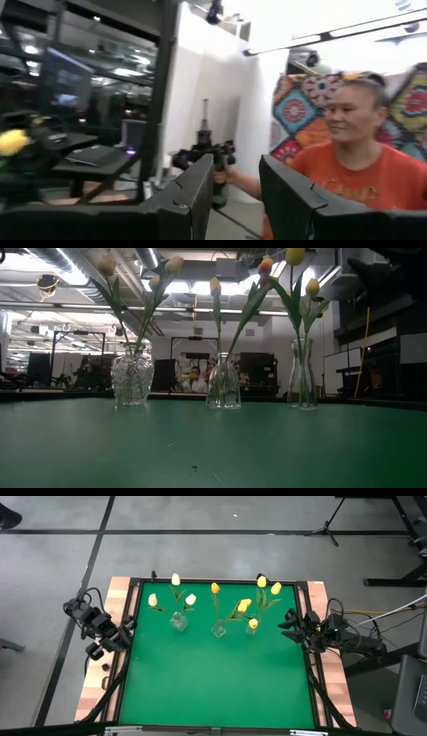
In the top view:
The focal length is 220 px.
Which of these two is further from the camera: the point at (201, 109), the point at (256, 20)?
the point at (201, 109)
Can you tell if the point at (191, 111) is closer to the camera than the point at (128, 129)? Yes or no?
no
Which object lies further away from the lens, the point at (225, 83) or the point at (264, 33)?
the point at (225, 83)
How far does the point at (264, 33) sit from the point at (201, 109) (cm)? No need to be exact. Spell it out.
one hundred fifty-seven centimetres
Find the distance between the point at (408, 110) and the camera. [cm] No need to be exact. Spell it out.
one hundred fifty-seven centimetres
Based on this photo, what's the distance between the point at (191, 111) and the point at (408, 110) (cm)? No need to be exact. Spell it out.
two hundred seventy-seven centimetres
